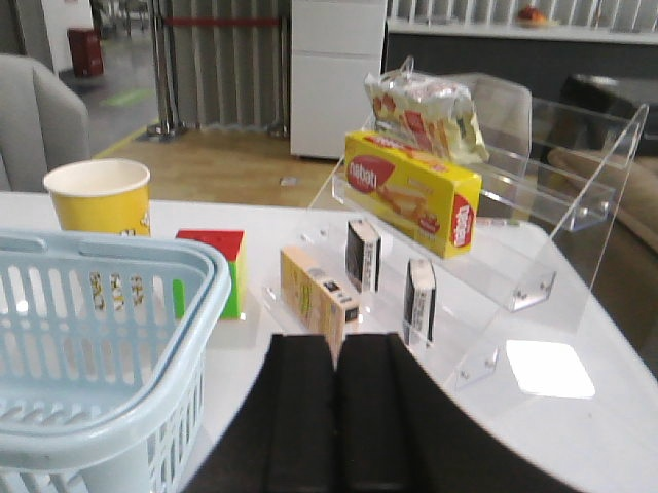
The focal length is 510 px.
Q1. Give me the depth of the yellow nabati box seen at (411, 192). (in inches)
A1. Around 21.2 in.

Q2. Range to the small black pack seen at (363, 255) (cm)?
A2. 55.9 cm or so.

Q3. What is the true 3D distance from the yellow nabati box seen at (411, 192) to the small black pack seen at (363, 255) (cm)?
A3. Straight line: 8.6 cm.

